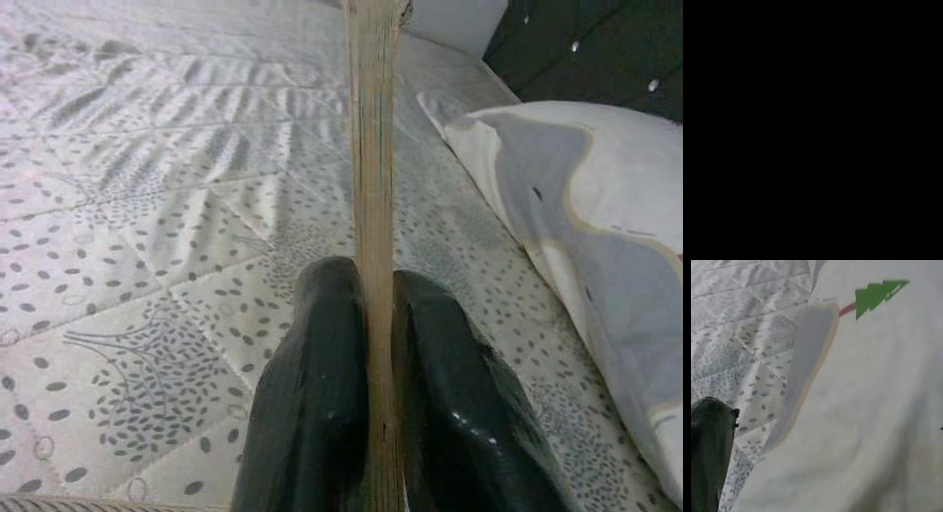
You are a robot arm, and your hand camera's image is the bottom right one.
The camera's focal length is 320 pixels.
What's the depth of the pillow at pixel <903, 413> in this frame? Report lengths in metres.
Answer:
0.183m
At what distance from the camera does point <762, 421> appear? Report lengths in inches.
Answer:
13.5in
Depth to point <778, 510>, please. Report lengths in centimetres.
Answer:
18.6cm
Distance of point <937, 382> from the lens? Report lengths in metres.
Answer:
0.186m
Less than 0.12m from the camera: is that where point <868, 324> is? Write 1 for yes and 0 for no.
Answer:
0
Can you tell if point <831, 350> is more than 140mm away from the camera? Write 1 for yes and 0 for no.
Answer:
1
